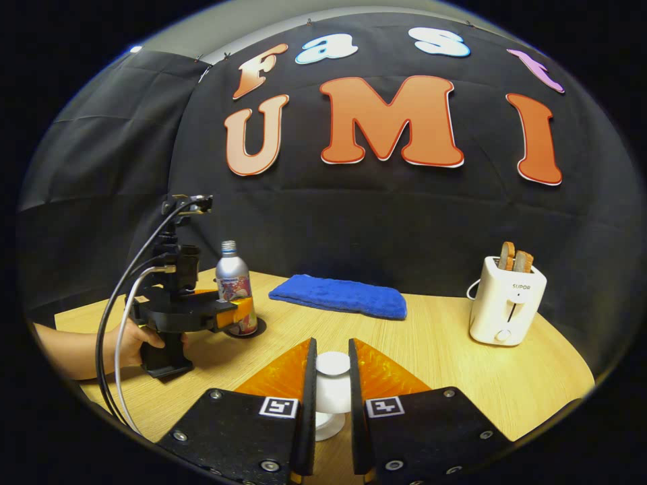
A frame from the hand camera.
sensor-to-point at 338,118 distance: 50.4cm.
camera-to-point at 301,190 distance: 61.2cm.
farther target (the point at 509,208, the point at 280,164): The point at 280,164.
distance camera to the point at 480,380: 19.8cm.
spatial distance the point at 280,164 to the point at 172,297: 53.3cm.
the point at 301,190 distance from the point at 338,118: 26.0cm.
